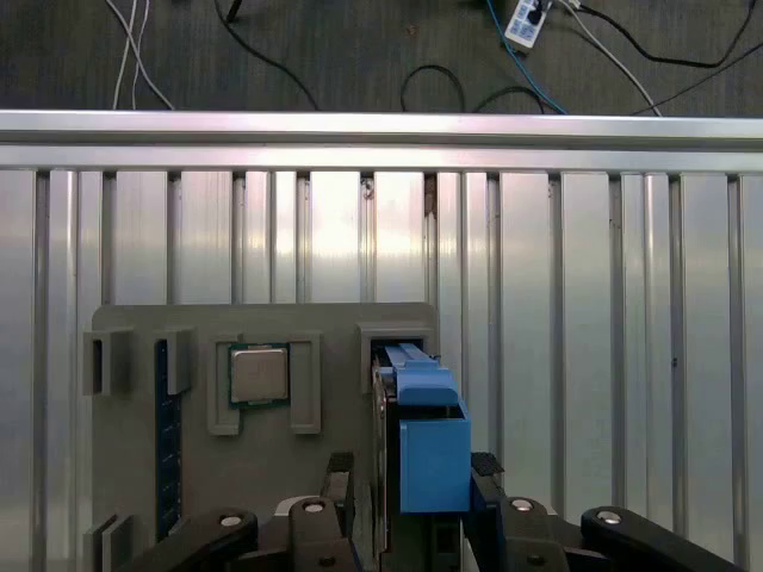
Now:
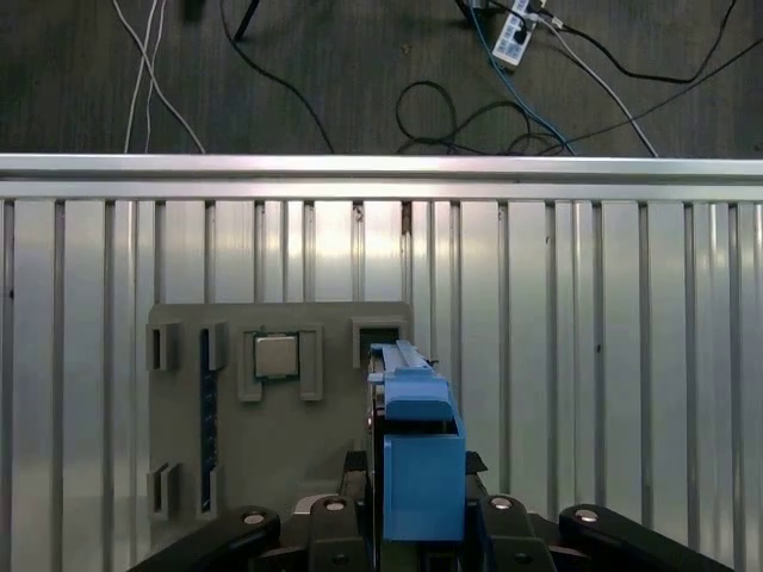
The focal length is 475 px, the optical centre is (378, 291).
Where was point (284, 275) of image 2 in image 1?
[271, 271]
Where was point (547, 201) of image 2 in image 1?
[611, 174]
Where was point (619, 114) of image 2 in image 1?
[639, 101]
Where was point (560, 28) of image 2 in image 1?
[578, 7]
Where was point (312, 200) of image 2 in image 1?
[308, 171]
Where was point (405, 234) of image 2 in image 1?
[429, 215]
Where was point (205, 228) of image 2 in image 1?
[168, 207]
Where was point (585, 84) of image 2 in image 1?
[604, 68]
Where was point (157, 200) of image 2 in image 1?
[106, 171]
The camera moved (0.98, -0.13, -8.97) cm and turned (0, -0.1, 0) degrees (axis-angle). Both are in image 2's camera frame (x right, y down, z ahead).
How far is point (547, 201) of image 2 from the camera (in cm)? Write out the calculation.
Match in image 1: (611, 174)
Lens distortion: small
With the camera's turn undone = (611, 174) rotated by (0, 0.1, 0) degrees = (612, 174)
Parallax in x = 612 - 547 = 65 px
Pixels from centre = 612 - 378 = 234 px
Depth = (focal length * move right - pixels from centre * move ahead) / parallax = (475 * 0.98 - 234 * (-8.97)) / 65 = (465.5 - (-2098.98)) / 65 = 2564.48 / 65 = 39.5 cm
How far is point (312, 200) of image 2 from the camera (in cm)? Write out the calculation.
Match in image 1: (308, 171)
Lens distortion: small
With the camera's turn undone = (308, 171) rotated by (0, 0.1, 0) degrees = (309, 171)
Parallax in y = 171 - 200 = -29 px
Pixels from centre = 171 - 291 = -120 px
Depth = (focal length * move down - pixels from centre * move ahead) / parallax = (475 * (-0.13) - (-120) * (-8.97)) / (-29) = (-61.75 - 1076.4) / (-29) = -1138.15 / (-29) = 39.2 cm
